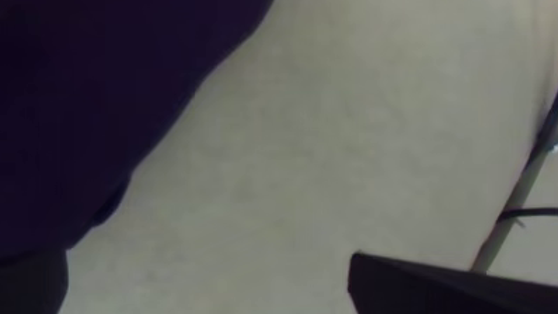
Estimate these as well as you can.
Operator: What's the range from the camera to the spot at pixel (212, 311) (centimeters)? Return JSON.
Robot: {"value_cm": 18.9}
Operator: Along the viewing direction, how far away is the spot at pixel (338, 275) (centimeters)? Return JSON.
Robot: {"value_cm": 21.7}
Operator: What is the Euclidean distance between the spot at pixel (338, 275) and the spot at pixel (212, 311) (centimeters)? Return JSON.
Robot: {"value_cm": 6.2}
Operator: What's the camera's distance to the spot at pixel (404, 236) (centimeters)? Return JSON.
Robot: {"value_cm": 23.4}
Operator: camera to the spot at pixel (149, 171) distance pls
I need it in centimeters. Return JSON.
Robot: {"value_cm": 17.0}
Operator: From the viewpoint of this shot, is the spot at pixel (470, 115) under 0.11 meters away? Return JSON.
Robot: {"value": false}
